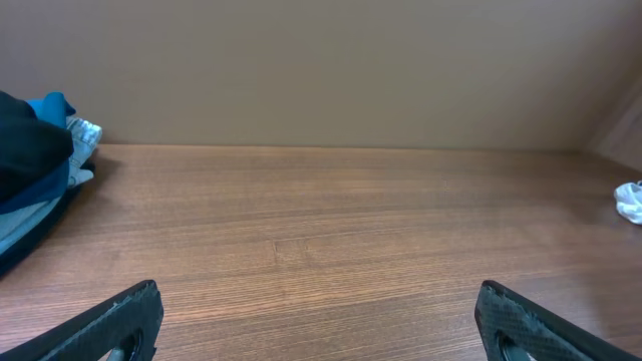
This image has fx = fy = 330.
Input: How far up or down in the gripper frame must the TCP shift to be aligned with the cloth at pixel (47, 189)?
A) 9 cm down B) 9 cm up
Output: A
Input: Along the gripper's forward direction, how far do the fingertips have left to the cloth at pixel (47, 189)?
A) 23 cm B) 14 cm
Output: A
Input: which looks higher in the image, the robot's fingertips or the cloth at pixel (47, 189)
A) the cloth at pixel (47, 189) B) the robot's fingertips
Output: A
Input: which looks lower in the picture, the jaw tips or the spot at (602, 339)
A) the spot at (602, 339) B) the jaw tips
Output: A
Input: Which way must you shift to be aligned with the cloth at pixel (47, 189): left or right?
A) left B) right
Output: A
